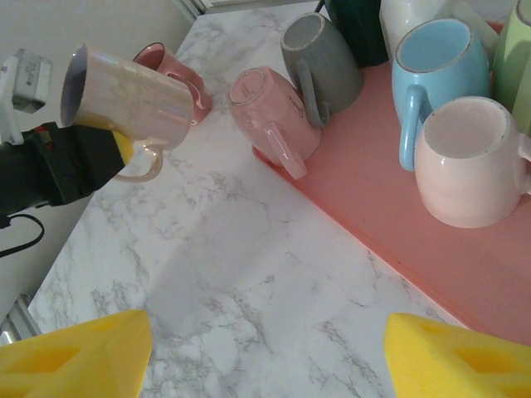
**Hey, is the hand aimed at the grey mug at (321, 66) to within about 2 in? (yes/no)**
No

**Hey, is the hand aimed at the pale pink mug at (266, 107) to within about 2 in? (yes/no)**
Yes

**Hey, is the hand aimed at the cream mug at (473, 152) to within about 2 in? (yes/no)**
No

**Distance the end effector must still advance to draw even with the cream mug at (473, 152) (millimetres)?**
Close to 145 mm.

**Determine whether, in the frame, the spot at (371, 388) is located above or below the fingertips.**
The spot at (371, 388) appears below the fingertips in the frame.

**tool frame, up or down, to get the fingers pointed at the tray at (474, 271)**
You'd move down.

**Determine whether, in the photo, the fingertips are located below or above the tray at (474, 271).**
In the photo, the fingertips are below the tray at (474, 271).

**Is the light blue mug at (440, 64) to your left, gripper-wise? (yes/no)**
No

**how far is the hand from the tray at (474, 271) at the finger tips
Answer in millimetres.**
I estimate 257 mm.

